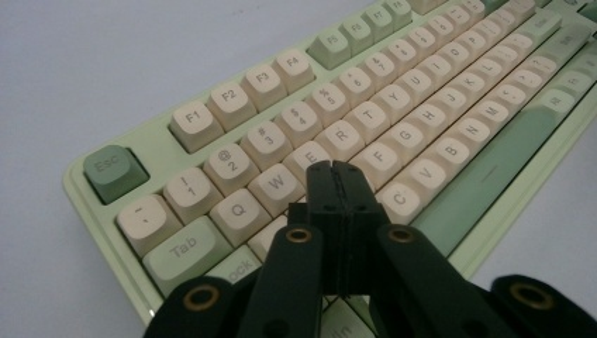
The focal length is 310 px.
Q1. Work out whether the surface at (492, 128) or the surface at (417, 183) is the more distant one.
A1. The surface at (492, 128).

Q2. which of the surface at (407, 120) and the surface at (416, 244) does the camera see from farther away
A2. The surface at (407, 120).

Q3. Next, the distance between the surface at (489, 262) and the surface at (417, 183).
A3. 5.5 cm.

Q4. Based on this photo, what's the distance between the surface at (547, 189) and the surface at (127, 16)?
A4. 30.1 cm.

